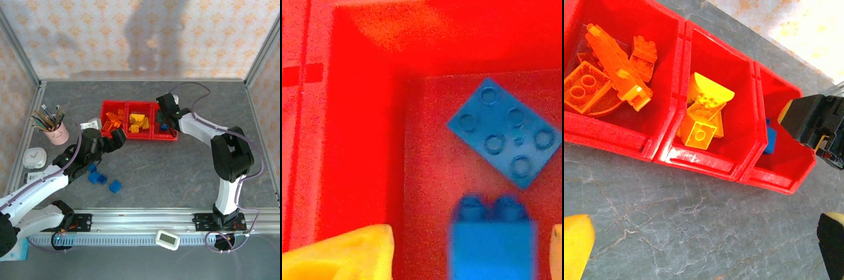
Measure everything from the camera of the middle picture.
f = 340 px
Width across the flat blue studded plastic plate near [506, 131], please.
1) 16 mm 2) 30 mm
2)
Guess how far the flat blue studded plastic plate near [506, 131] is from the lens.
1) 247 mm 2) 152 mm
2)
Please report the distance between the lens and the small blue two-stud plastic brick near [492, 273].
1) 130 mm 2) 72 mm
1)
Tell me the actual length of the flat blue studded plastic plate near [506, 131].
1) 93 mm 2) 45 mm
2)
